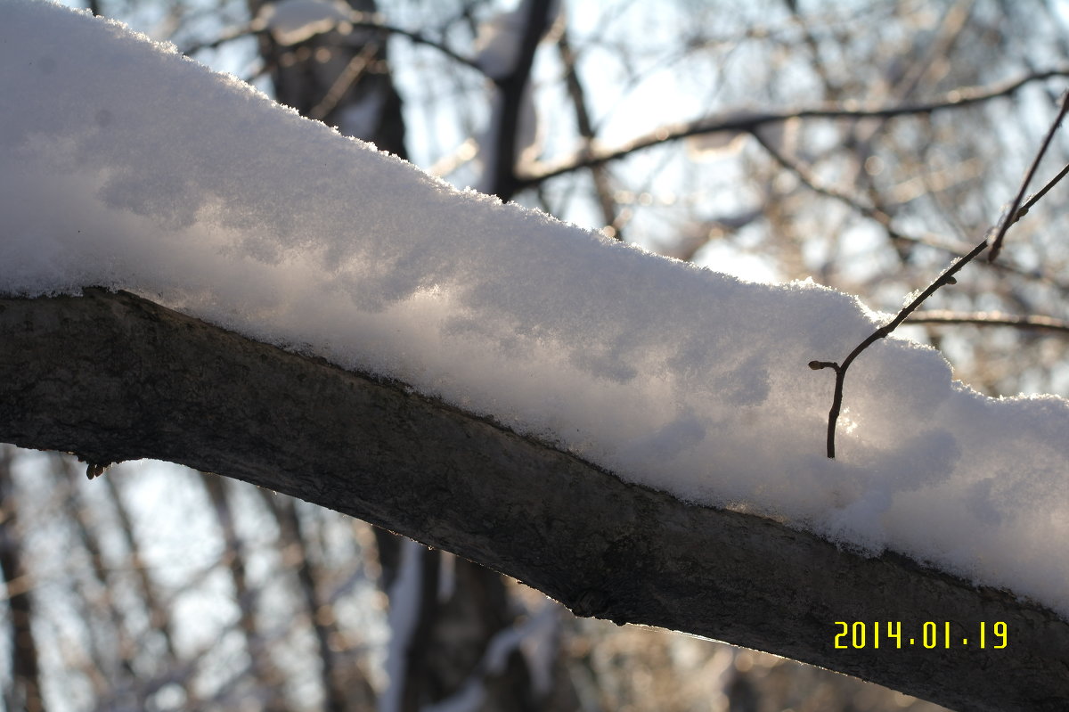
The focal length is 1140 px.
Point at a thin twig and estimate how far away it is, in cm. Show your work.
Location: (353, 21)
Edges: (182, 49), (481, 69)
Size in pixels = sqrt((481 - 182)^2 + (69 - 49)^2) = 300 px
Actual size: about 27.0 cm
Distance from the camera = focal length * actual size / size in pixels = 1140 * 27.0 / 300 = 102.6 cm
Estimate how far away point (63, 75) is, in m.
0.480
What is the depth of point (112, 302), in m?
0.462
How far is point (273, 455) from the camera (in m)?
0.471
